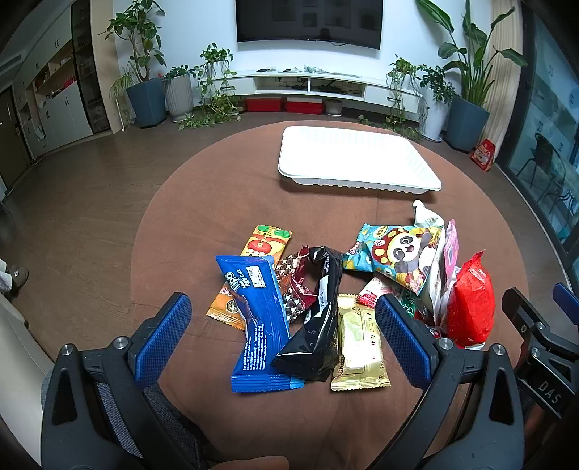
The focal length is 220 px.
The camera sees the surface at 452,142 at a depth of 64.7 in.
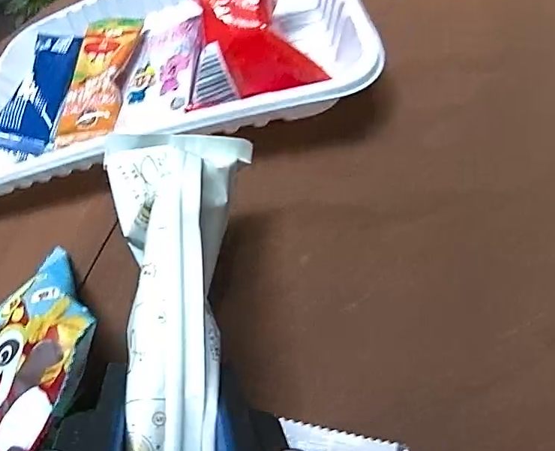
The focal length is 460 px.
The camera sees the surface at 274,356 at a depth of 6.0 in.
